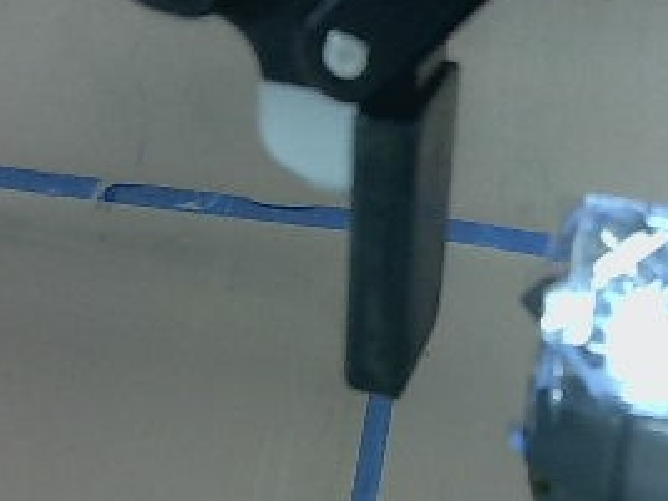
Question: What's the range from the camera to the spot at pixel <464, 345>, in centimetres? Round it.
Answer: Roughly 47 centimetres

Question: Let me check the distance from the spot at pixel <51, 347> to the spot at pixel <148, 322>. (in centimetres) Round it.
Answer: Roughly 4 centimetres

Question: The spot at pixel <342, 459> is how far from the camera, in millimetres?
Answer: Roughly 456 millimetres

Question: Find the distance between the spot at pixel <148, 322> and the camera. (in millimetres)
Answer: Roughly 485 millimetres

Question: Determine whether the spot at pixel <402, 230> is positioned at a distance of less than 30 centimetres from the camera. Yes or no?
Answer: Yes

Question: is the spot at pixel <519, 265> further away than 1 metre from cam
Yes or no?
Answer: No

